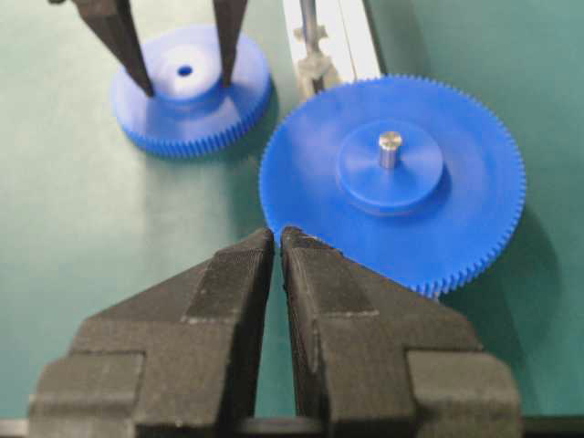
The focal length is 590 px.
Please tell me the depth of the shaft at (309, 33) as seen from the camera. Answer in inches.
Around 15.7 inches.
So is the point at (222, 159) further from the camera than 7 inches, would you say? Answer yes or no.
Yes
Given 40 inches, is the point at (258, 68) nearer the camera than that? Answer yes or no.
Yes
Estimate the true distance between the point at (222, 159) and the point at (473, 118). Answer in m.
I get 0.171 metres.
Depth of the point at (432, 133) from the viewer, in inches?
Roughly 13.5 inches.
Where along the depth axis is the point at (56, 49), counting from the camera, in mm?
Its depth is about 492 millimetres.
